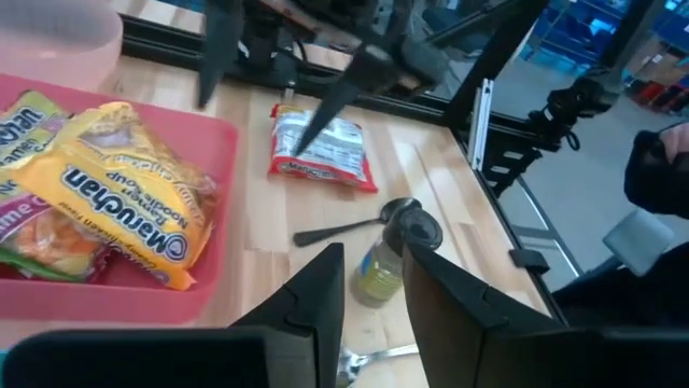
The separation between the fingertips and the spice jar seen at x=391, y=259 measures 18.4 centimeters.
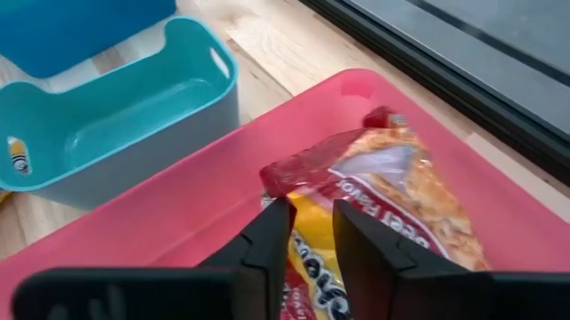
The separation between the fingertips and the snack packet seen at x=401, y=200 measures 3.9 centimeters.
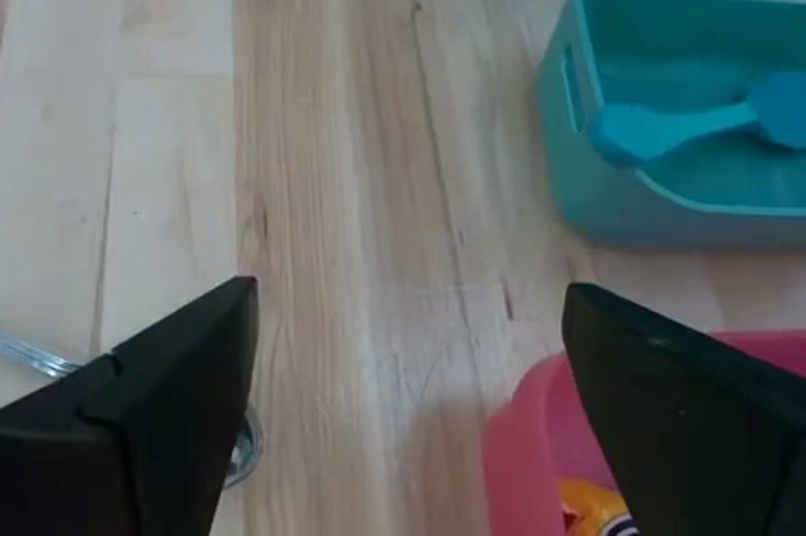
The separation between the fingertips and the scoop seen at x=713, y=126 measures 14.8 centimeters.
